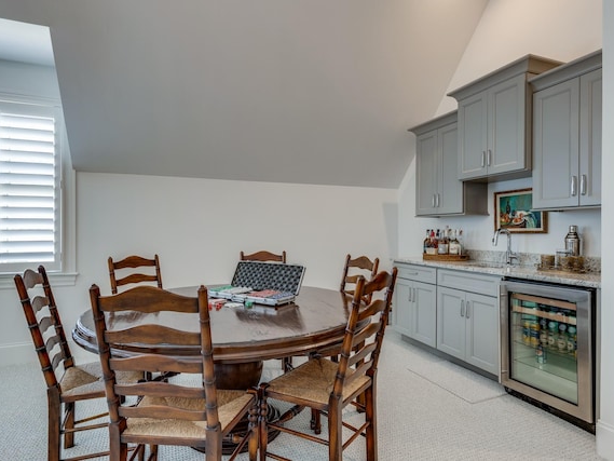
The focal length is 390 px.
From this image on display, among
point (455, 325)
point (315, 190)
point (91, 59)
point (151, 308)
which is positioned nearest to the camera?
point (151, 308)

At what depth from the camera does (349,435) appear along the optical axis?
2.28 meters

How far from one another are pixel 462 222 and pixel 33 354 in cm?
417

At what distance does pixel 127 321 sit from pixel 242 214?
7.51ft

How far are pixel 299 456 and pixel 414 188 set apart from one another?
3.27m

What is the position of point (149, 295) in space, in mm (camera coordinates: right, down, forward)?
(-518, 213, 1268)

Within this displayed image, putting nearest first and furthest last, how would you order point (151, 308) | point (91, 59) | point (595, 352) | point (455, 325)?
1. point (151, 308)
2. point (595, 352)
3. point (91, 59)
4. point (455, 325)

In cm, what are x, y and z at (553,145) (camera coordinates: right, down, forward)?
(172, -60, 275)

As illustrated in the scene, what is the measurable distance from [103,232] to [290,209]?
1.86 metres

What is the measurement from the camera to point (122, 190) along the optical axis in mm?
3551

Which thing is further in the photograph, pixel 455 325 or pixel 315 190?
pixel 315 190

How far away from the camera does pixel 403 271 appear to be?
157 inches

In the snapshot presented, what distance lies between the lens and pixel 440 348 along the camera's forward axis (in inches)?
138

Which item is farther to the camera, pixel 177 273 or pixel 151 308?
pixel 177 273

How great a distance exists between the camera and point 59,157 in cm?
339

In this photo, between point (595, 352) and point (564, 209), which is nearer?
point (595, 352)

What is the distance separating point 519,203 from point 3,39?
434 cm

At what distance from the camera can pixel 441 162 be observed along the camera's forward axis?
383cm

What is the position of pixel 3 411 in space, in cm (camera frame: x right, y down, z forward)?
(-194, 116, 245)

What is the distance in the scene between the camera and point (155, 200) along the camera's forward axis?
3.68 m

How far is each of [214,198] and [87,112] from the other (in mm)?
1328

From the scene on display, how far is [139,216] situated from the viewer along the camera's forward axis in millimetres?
3606

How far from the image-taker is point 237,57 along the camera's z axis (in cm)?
304
